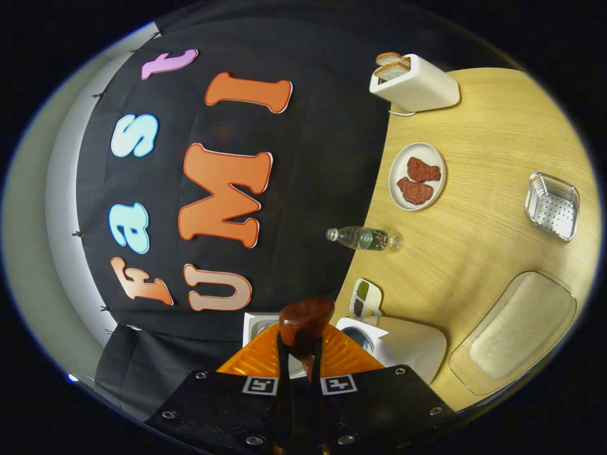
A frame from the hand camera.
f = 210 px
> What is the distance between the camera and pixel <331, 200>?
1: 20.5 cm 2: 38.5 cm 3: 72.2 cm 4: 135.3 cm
3: 72.2 cm
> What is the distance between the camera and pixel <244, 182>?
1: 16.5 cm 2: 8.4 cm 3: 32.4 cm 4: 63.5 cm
4: 63.5 cm
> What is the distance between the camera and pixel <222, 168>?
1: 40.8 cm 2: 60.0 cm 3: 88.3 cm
2: 60.0 cm
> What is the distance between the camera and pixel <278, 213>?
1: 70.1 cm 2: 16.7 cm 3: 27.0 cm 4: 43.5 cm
1: 70.1 cm
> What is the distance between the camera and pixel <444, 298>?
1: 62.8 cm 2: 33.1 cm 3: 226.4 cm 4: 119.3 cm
2: 33.1 cm
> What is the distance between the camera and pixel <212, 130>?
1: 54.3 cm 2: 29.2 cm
1: 54.3 cm
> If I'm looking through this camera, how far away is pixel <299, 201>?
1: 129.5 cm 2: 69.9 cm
2: 69.9 cm
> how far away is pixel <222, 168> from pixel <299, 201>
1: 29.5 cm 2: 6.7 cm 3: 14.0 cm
1: 29.5 cm
